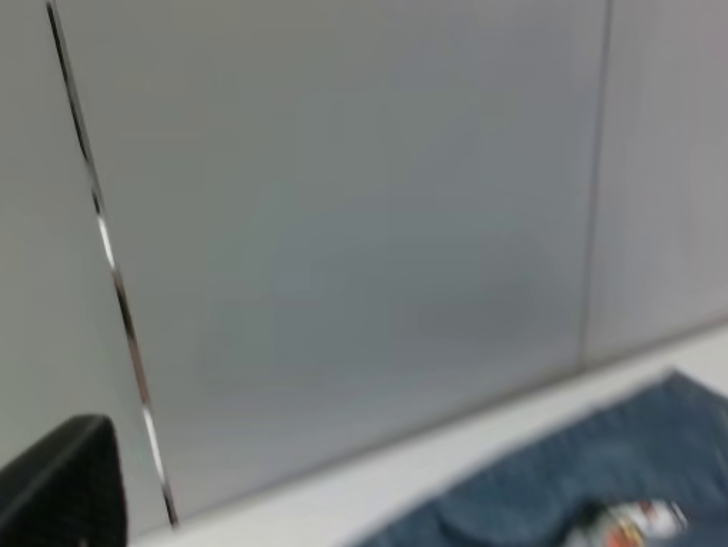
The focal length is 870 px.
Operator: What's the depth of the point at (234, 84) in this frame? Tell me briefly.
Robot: 533mm.
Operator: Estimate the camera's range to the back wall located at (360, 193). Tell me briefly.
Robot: Looks like 611mm.
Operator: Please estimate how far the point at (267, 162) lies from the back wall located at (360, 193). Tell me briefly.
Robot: Around 76mm.
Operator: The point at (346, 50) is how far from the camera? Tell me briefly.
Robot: I'd estimate 553mm.
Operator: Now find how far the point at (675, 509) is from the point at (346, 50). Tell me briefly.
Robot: Best guess: 398mm.
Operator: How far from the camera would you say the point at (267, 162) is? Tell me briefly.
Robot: Roughly 567mm from the viewpoint.
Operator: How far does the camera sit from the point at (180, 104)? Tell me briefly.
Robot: The camera is 524mm from the point at (180, 104).
